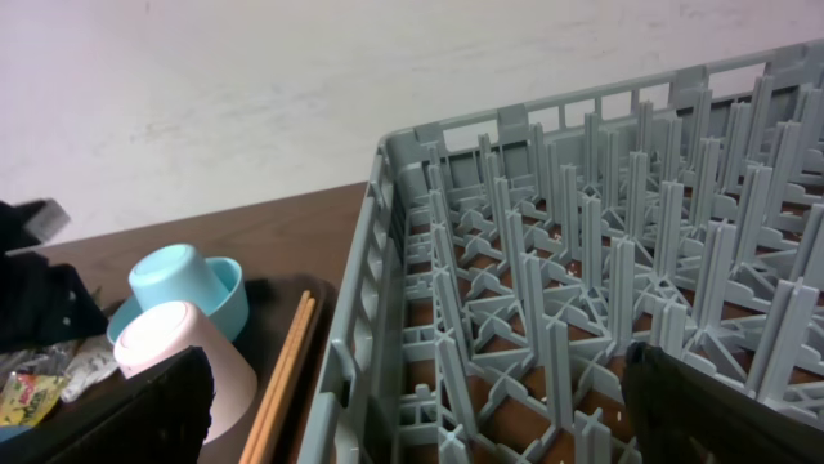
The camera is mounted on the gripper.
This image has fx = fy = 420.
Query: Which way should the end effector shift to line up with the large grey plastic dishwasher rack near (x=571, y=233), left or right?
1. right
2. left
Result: 1. right
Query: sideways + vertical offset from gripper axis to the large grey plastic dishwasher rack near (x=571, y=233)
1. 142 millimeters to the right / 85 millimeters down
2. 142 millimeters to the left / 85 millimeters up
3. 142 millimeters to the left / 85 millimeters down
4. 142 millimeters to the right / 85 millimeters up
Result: 1. 142 millimeters to the right / 85 millimeters down
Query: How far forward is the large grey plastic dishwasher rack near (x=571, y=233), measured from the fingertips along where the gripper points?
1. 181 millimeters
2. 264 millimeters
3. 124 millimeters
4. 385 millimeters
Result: 2. 264 millimeters
